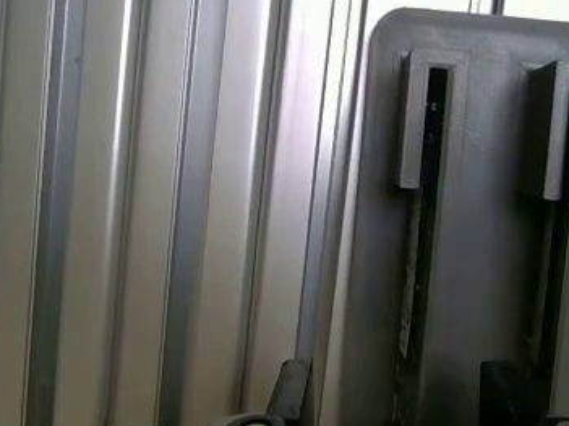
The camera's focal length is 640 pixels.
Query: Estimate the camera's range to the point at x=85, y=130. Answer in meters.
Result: about 0.191 m
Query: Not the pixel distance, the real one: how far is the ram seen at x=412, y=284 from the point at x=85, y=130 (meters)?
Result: about 0.104 m
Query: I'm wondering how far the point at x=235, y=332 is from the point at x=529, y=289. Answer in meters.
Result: about 0.087 m
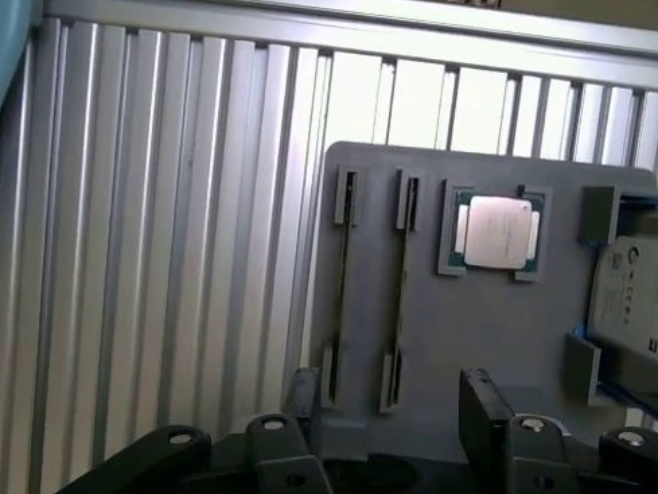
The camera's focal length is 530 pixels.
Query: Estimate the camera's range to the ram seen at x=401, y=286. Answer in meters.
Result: about 0.326 m
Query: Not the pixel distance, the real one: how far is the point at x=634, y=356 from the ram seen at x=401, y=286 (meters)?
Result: about 0.133 m
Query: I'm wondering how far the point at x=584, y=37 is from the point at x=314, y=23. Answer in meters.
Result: about 0.170 m
